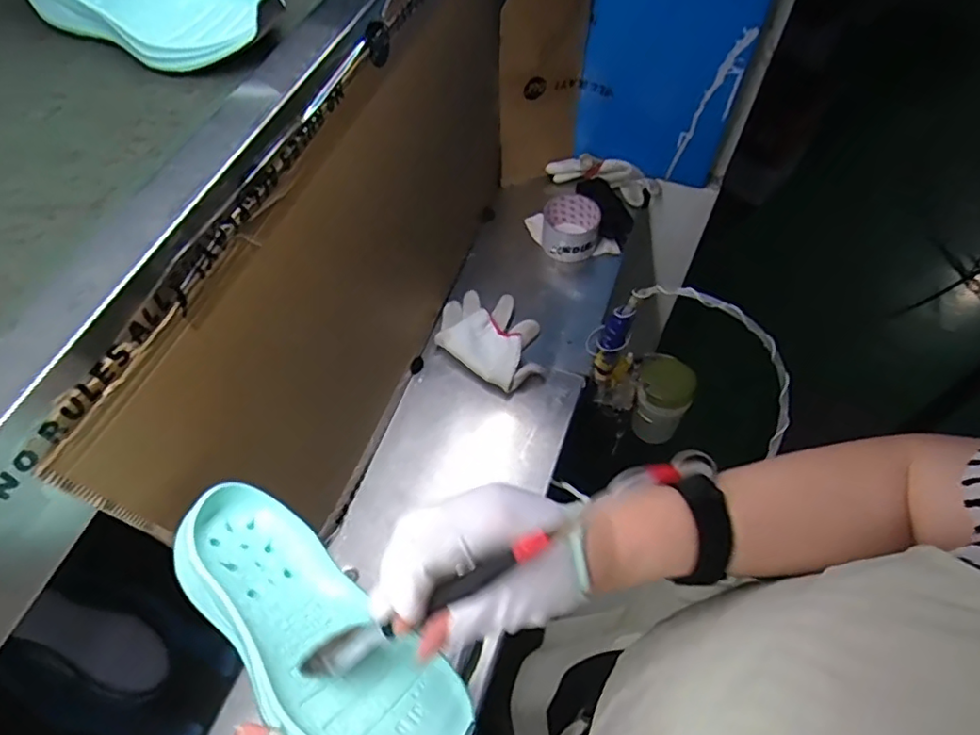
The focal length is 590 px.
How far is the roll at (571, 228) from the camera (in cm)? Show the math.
Endpoints: (570, 193), (570, 263)
Real size ≈ 10.2 cm
Apparent size = 263 - 193 = 70 px
Depth = focal length × real size / apparent size = 590 × 10.2 / 70 = 86.0 cm
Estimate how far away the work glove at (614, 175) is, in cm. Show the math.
Endpoints: (553, 161), (661, 194)
Real size ≈ 17.6 cm
Apparent size = √((661 - 553)² + (194 - 161)²) = 113 px
Depth = focal length × real size / apparent size = 590 × 17.6 / 113 = 91.9 cm
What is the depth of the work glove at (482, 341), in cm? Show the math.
Endpoints: (449, 301), (543, 373)
Real size ≈ 15.6 cm
Apparent size = √((543 - 449)² + (373 - 301)²) = 118 px
Depth = focal length × real size / apparent size = 590 × 15.6 / 118 = 78.0 cm
